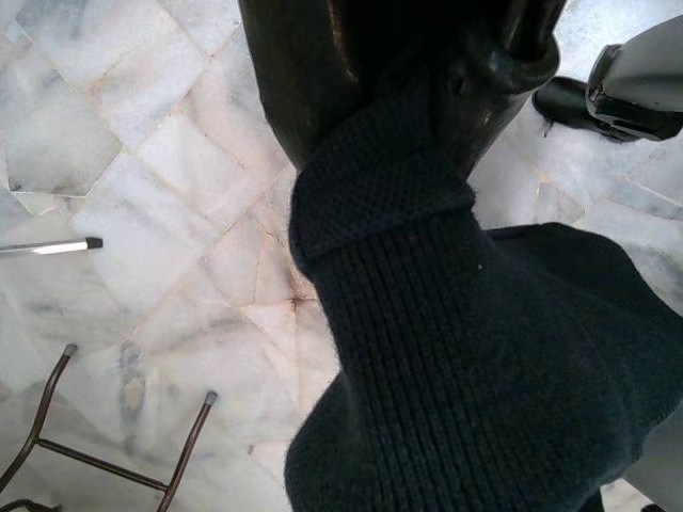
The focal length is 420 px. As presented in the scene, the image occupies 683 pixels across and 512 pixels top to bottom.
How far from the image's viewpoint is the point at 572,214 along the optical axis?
74.7 centimetres

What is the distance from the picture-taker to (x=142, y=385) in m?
1.065

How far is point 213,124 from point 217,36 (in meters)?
0.157

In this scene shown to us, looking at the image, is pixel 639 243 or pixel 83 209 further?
pixel 83 209

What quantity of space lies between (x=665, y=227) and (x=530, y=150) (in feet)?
0.871

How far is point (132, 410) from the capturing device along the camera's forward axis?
3.592ft

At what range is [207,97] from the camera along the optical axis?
82.1 cm

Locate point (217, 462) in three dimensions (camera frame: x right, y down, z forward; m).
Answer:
(-0.327, 0.516, 1.113)

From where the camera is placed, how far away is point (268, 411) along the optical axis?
40.75 inches

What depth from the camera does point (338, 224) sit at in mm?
61

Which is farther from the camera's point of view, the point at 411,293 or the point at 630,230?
the point at 630,230

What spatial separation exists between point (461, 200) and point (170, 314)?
102.2cm

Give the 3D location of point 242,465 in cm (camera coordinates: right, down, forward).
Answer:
(-25.7, 51.9, 110.4)

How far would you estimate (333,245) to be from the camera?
0.061 metres

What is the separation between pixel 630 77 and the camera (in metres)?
0.357

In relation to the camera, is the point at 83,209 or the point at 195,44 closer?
the point at 195,44

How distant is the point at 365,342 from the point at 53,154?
3.559ft
